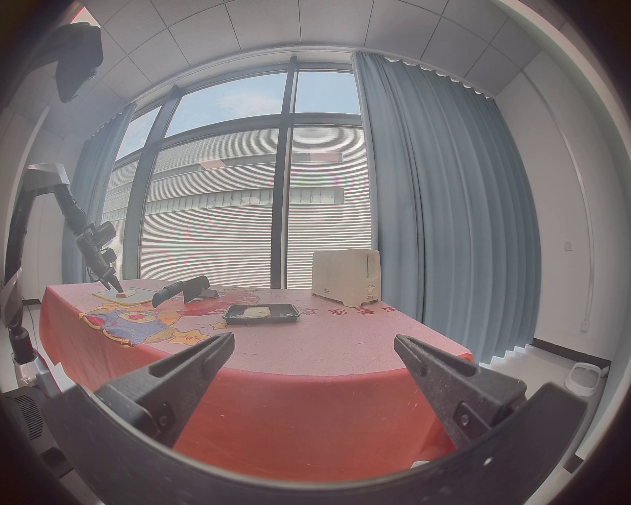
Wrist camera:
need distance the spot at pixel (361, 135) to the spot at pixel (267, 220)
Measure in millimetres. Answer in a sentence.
A string stretched from the spot at pixel (361, 135) to the spot at pixel (267, 220) would measure 946 mm.
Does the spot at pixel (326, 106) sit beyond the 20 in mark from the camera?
Yes
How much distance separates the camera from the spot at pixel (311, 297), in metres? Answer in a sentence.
The camera is separated from the spot at pixel (311, 297) by 0.580 m.
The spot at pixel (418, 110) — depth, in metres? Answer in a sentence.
The camera sees the spot at pixel (418, 110) at a depth of 0.957 m.
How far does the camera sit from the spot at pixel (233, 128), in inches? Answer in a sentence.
From where the picture was taken, the spot at pixel (233, 128) is about 45.6 in away.
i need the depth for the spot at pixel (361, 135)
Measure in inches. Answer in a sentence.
From the lens, the spot at pixel (361, 135) is about 44.0 in away.
